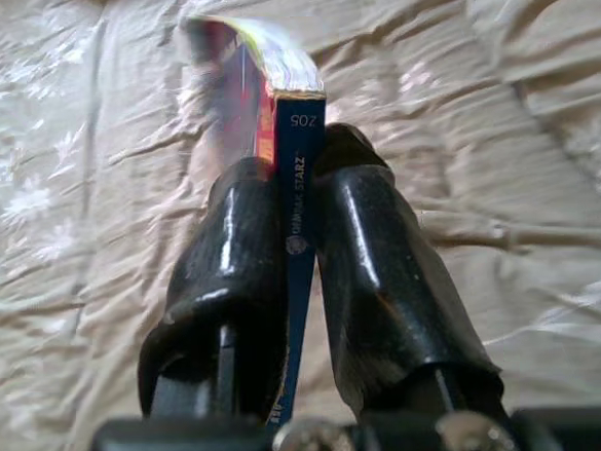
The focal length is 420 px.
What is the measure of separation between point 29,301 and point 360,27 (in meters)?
0.56

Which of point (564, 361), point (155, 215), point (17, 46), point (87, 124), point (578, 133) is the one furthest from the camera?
point (17, 46)

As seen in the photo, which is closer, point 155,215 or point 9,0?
point 155,215

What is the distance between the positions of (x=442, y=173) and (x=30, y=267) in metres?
0.50

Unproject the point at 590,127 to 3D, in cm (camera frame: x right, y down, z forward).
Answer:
(25.3, -8.5, 36.4)

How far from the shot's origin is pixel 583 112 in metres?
0.37

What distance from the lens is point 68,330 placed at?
43.4 cm

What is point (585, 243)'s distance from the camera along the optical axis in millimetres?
355

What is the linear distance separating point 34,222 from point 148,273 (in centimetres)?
21.6

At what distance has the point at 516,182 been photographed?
0.41m

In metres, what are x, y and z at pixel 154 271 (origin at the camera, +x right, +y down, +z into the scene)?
(-0.163, 0.051, 0.448)

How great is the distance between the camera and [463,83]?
1.600 feet

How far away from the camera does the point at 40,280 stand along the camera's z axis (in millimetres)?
480

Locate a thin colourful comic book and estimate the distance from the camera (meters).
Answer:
(293, 127), 0.080 meters

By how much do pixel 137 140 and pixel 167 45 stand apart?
208mm

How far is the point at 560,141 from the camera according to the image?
40.7cm

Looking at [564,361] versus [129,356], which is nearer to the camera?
[564,361]

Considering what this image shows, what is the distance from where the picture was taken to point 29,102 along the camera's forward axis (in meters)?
0.69
